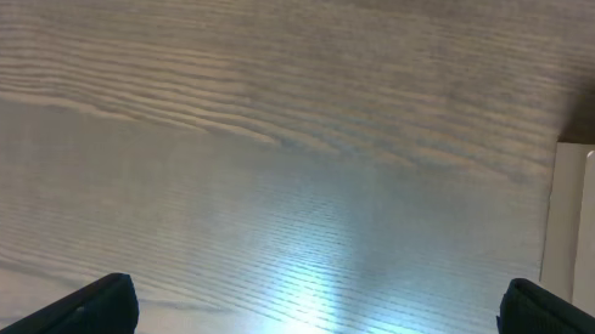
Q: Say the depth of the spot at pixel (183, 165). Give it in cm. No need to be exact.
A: Somewhere near 42 cm.
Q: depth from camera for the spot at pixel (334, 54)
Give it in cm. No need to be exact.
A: 38 cm, roughly.
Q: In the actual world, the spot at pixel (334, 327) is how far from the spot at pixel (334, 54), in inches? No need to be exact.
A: About 11 in apart.
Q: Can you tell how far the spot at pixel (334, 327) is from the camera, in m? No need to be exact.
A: Its depth is about 0.40 m.
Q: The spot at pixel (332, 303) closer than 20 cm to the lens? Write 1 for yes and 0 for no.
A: 0
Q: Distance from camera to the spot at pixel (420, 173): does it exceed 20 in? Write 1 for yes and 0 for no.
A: 0
